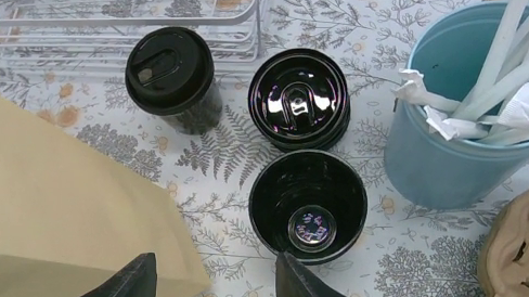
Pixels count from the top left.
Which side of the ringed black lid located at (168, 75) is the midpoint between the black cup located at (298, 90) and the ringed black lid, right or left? right
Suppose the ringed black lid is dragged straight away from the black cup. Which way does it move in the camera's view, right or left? left
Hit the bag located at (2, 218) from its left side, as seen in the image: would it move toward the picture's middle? yes
